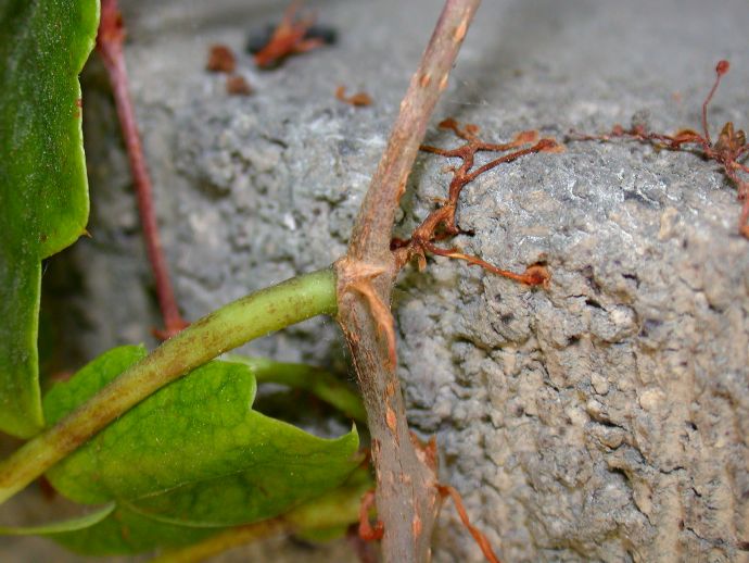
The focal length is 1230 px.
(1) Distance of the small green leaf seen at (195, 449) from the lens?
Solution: Somewhere near 10.3 centimetres.
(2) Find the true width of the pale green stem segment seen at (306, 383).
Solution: I'd put it at 0.2 centimetres.
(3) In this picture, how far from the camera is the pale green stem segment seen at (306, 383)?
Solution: Around 11.6 centimetres.
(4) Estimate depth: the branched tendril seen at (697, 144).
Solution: It's 10.6 centimetres away.
